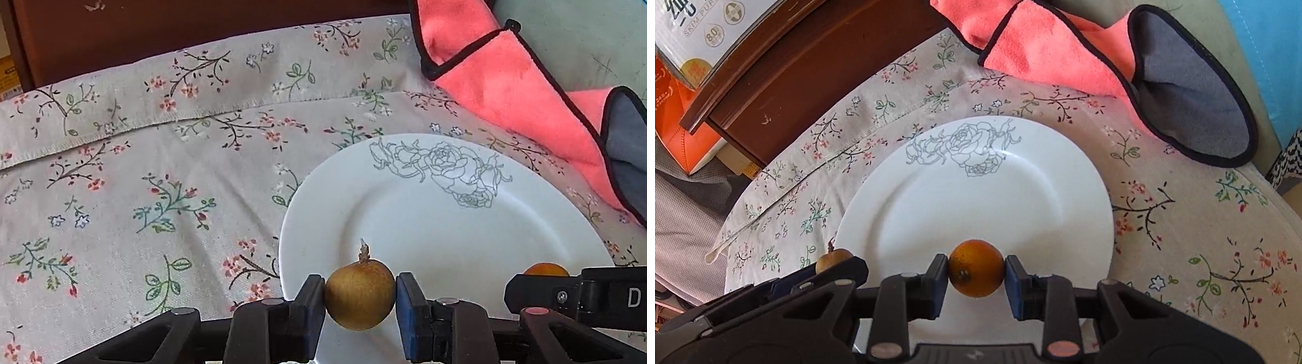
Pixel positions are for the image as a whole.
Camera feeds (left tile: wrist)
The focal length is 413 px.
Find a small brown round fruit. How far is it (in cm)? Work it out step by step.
Pixel: (360, 296)
Edges: (335, 321), (386, 266)
Span in pixels = √((386 - 335)² + (321 - 266)²) = 75 px
Actual span ≈ 2.7 cm
Depth = focal length × actual span / span in pixels = 413 × 2.7 / 75 = 14.9 cm
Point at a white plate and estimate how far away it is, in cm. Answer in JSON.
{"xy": [451, 211], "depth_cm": 24.8}
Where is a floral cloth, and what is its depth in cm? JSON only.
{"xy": [87, 200], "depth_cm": 20.3}
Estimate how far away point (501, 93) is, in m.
0.34
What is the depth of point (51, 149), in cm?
21.4
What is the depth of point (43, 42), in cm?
20.9
